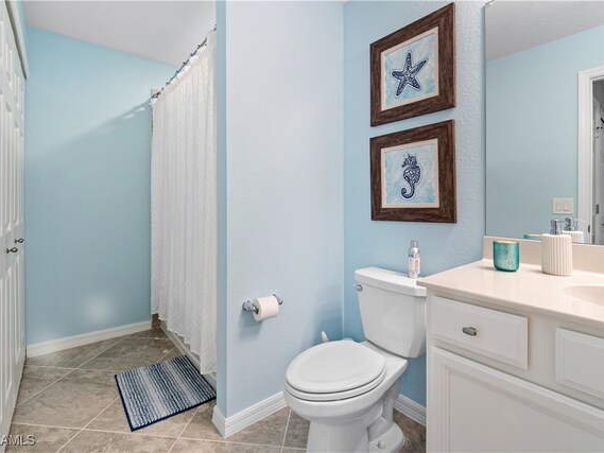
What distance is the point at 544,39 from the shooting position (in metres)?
1.17

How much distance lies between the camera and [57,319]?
94.9 inches

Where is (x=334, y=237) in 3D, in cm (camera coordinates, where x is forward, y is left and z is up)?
(193, -21, -7)

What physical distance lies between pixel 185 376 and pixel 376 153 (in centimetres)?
186

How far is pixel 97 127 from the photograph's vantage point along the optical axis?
98.8 inches

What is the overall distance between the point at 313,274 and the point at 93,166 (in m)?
2.06

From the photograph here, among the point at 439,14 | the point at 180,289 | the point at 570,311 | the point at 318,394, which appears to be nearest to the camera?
the point at 570,311

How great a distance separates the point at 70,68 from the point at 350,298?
2750 mm

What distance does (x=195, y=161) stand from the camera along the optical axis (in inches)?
74.9

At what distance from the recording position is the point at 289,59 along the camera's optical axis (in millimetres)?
1672

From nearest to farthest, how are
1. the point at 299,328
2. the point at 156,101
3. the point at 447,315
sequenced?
the point at 447,315 → the point at 299,328 → the point at 156,101

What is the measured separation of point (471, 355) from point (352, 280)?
3.40 feet

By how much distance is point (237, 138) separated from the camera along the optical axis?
148 cm

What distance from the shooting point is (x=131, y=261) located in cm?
271

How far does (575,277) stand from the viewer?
1.05 metres

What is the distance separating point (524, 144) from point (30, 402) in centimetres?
281

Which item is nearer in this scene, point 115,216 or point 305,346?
point 305,346

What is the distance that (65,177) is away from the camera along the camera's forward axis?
2.41m

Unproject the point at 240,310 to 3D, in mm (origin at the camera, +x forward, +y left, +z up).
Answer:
(1512, 302, -413)

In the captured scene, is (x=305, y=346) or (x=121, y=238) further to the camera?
(x=121, y=238)

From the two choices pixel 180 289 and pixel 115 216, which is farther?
pixel 115 216

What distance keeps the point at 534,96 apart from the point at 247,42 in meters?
1.27

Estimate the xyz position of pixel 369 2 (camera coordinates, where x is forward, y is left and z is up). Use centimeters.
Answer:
(174, -39, 127)
